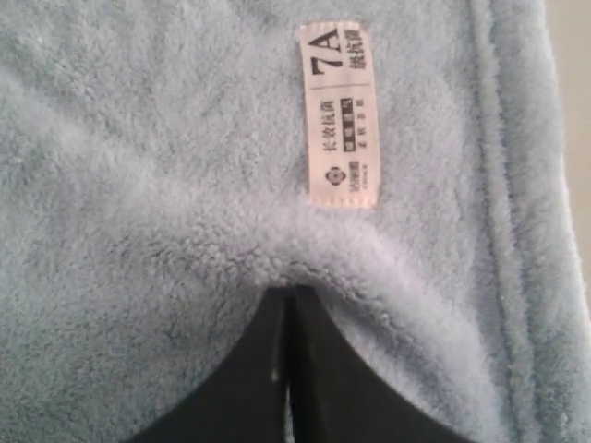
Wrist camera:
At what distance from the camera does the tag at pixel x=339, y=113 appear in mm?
Around 119 millimetres
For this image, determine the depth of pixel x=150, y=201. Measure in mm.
Around 113 millimetres
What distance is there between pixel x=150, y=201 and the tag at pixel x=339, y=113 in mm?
Around 53 millimetres
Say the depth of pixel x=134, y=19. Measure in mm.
Around 127 millimetres
